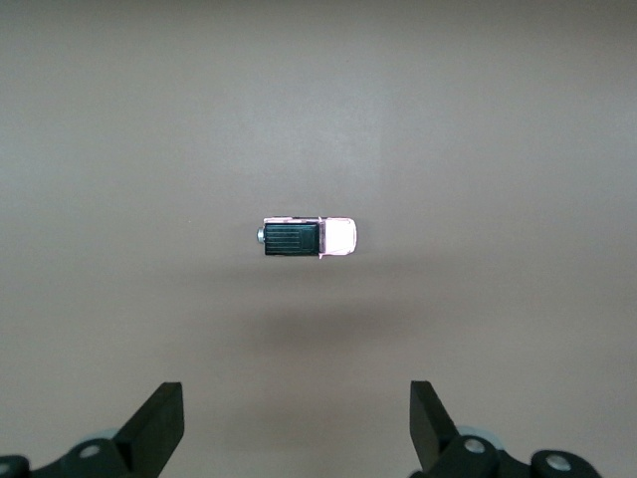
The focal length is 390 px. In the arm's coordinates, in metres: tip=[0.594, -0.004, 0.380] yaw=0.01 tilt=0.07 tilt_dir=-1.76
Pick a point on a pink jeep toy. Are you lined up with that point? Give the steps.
Pink jeep toy: at (309, 236)
Spot straight below the gripper: (317, 249)
Offset right in the image ~ -0.010 m
Offset up in the image ~ 0.018 m
Image right, in the arm's axes = (cos(yaw), sin(yaw)) = (cos(0.01), sin(0.01)) = (1.000, 0.010)
Image up, in the arm's axes = (-sin(yaw), cos(yaw)) = (-0.010, 1.000)
Move = offset right * image right + offset up * image up = -0.010 * (1.000, 0.010) + 0.018 * (-0.010, 1.000) = (-0.010, 0.018) m
New position = tip + move = (0.594, -0.004) + (-0.010, 0.018) = (0.584, 0.014) m
Length of the move = sqrt((-0.010)**2 + 0.018**2) = 0.021 m
Lined up (within 0.02 m)? 0.021 >= 0.02, so no
